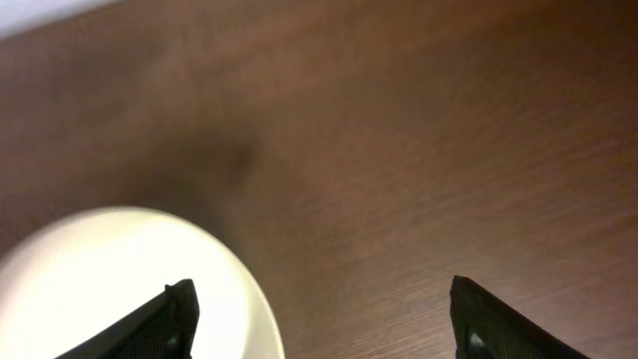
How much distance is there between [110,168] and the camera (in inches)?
10.21

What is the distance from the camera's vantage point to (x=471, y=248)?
23.4 centimetres

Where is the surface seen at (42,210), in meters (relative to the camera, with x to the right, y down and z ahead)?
(-0.219, 0.026, 0.256)

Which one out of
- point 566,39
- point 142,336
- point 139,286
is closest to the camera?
point 142,336

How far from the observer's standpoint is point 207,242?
213 mm

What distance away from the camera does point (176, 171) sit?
10.08 inches

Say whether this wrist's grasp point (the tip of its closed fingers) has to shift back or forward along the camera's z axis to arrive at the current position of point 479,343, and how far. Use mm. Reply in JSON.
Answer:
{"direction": "back", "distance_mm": 25}

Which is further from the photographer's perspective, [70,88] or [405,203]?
[70,88]

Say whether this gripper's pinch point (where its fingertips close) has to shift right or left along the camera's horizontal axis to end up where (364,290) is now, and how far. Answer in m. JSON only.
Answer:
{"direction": "right", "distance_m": 0.035}

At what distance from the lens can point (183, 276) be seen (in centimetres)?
23.7

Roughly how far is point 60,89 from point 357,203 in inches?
10.64

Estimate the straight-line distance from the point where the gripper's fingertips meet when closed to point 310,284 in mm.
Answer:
147

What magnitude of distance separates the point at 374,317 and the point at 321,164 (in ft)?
0.39

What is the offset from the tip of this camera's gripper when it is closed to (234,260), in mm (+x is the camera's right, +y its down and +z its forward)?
(-56, 22, 127)

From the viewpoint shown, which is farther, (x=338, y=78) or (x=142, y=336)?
(x=338, y=78)

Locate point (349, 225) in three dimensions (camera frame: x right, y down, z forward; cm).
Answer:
(2.5, 3.5, 24.1)

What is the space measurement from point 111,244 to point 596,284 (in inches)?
13.31

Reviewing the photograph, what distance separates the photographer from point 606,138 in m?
0.24

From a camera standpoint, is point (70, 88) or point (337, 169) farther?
point (70, 88)

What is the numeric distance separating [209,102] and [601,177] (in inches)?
12.12

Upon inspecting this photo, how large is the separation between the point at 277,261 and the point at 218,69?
0.17 m

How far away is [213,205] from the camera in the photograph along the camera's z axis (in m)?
0.25

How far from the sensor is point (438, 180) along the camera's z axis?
244 millimetres

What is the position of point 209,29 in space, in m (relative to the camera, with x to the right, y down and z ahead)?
(-0.092, -0.129, 0.278)

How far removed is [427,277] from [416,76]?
0.514 feet

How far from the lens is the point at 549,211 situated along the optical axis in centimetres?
23.6

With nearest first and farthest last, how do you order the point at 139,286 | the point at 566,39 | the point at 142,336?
the point at 142,336
the point at 139,286
the point at 566,39
